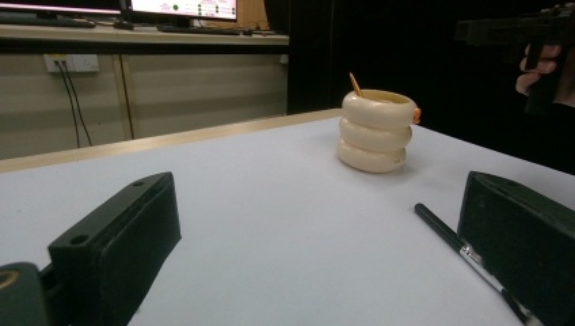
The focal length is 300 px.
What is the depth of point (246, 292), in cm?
21.9
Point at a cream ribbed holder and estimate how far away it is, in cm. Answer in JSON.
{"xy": [376, 121], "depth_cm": 37.7}
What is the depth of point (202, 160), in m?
0.406
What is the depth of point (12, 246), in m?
0.240
